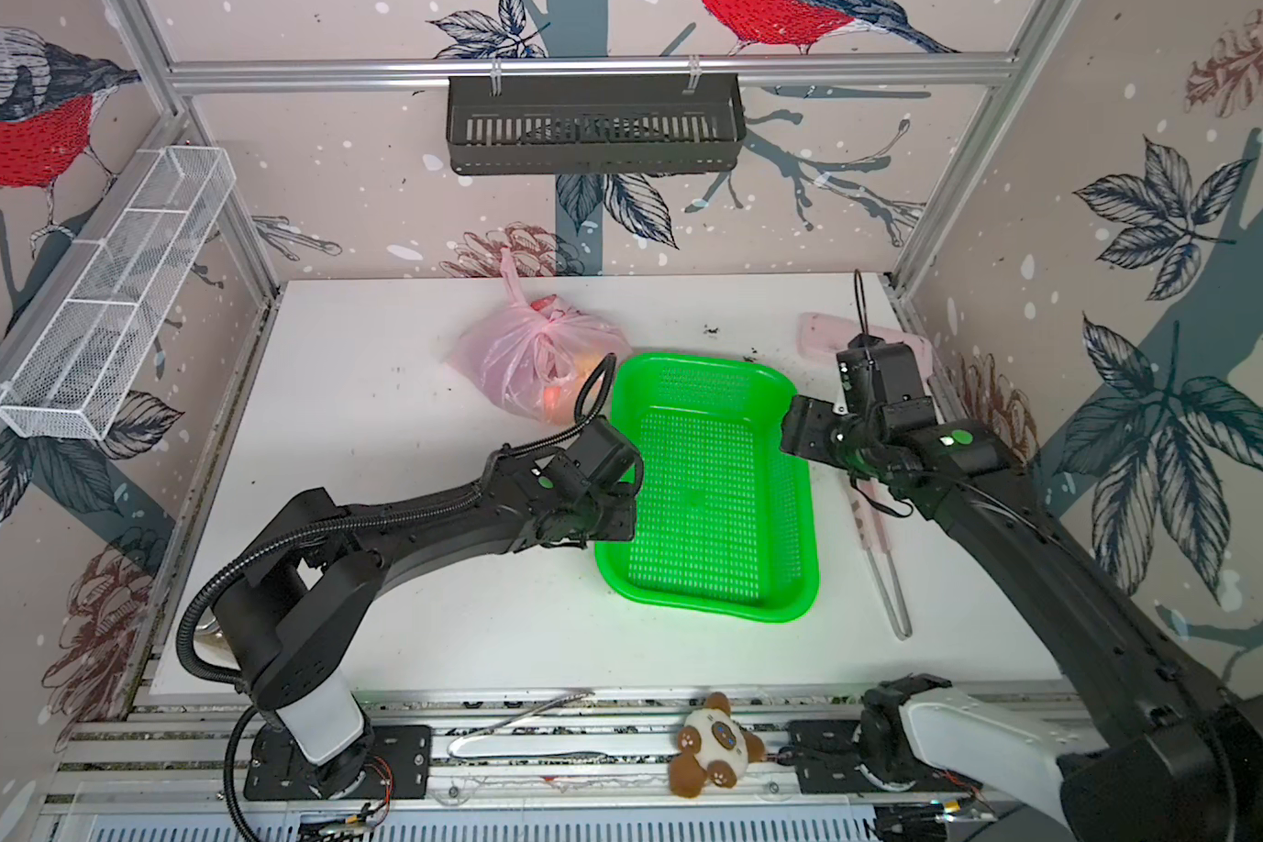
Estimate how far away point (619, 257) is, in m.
1.27
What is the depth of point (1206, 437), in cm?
67.9
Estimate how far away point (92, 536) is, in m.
0.82
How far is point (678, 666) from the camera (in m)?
0.82
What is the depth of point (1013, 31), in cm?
94.0
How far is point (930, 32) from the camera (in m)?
0.95
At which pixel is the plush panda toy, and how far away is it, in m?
(714, 746), 0.729 m
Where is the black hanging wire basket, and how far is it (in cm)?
(496, 125), 97.4 cm
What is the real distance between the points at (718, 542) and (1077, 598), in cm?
48.8
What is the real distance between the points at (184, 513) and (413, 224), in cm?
59.4
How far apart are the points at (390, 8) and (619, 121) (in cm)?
39.3
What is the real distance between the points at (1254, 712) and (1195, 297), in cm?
47.5
